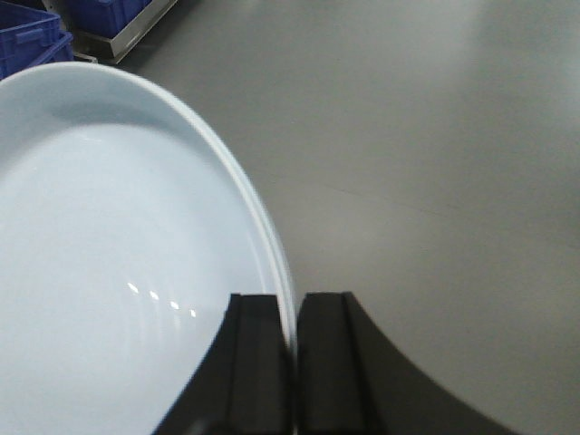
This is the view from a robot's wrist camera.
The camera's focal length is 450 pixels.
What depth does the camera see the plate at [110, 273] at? 0.165 meters
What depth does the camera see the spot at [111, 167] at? 0.166 meters
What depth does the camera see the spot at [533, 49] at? 1.989 meters
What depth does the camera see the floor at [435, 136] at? 1.678 meters
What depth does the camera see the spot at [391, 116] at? 1.794 meters
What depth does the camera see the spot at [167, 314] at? 0.157 meters
